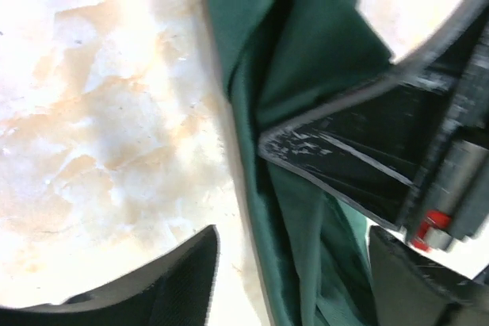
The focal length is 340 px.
Which way is the cloth at pixel <300, 238> from the fingertips, left or right, and how far? Use cm. Answer in JSON. Positive means right. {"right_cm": 0.4}
Report the distance the cloth at pixel <300, 238> lies ahead of the fingertips along the gripper's heading. Use cm. Answer in JSON. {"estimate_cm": 2.2}
